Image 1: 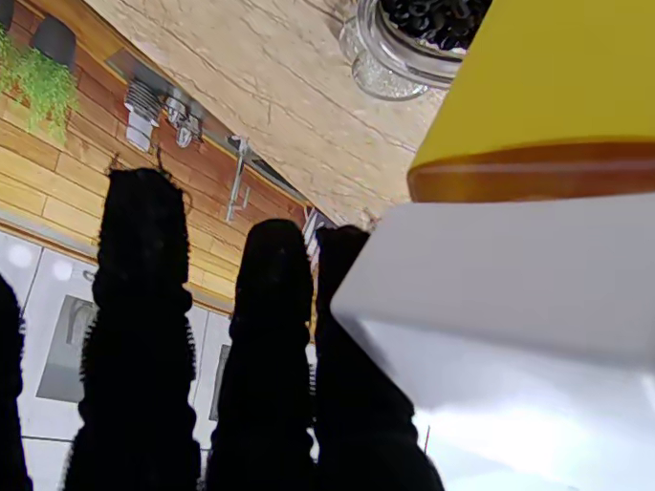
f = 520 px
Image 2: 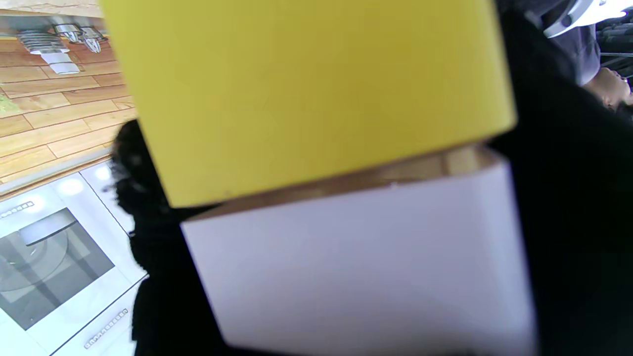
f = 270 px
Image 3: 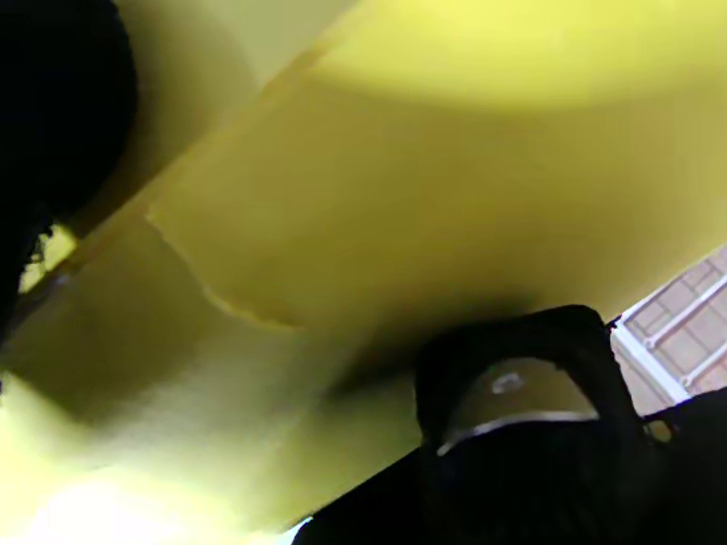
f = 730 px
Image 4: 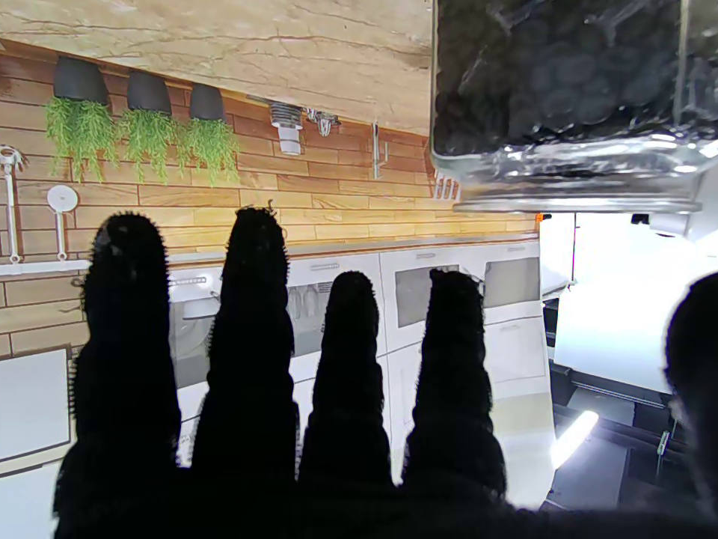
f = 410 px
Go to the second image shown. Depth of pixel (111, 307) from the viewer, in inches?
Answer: 16.7
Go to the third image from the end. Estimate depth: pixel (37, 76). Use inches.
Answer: 17.9
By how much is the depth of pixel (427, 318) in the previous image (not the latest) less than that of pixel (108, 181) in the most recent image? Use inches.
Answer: 15.2
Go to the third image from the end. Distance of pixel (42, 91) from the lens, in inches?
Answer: 17.8
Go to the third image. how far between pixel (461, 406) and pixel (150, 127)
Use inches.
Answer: 1.6
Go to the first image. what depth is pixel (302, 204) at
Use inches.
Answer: 39.5
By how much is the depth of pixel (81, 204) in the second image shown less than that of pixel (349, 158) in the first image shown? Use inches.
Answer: 10.4
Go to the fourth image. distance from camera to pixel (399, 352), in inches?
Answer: 34.8
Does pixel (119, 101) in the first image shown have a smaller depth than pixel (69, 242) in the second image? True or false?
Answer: False.
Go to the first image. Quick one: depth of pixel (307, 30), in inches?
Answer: 18.4
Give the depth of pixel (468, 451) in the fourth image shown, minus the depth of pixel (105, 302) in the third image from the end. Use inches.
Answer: -13.0
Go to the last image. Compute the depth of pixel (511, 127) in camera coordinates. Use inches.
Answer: 6.1
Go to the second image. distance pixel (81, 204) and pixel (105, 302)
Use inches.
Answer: 6.4
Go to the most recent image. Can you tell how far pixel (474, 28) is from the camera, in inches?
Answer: 6.4
